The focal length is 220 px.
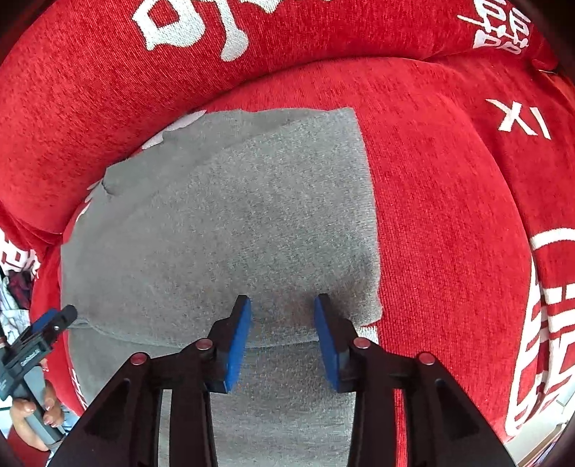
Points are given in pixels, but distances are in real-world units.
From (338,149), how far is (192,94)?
0.162 m

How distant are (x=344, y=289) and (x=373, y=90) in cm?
18.0

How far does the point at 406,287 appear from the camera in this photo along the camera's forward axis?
123 millimetres

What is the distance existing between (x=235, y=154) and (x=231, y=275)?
0.089 m

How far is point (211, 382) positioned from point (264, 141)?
0.154 m

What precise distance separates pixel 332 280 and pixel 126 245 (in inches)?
7.90

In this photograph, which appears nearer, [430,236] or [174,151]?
[430,236]

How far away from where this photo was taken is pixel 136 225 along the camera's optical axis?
7.39 inches

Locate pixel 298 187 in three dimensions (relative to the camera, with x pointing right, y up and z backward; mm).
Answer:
(7, 29, -142)

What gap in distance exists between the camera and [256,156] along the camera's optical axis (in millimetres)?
154

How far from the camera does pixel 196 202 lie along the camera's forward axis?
0.531ft

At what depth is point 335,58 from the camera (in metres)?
0.185

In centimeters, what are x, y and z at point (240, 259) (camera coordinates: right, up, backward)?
(-3.0, -1.6, -13.9)

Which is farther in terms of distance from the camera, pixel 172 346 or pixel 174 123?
pixel 174 123

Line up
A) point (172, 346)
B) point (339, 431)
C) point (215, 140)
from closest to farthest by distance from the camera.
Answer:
point (339, 431)
point (172, 346)
point (215, 140)

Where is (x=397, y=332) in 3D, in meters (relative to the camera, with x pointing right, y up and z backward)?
(0.069, -0.061, -0.117)

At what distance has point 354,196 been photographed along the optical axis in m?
0.133

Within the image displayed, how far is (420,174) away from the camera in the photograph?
5.52 inches

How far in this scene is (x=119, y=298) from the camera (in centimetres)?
16.7

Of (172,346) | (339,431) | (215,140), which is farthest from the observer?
(215,140)

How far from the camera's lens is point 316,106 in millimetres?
177

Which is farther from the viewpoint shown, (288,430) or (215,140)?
(215,140)

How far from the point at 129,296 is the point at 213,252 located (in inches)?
4.20
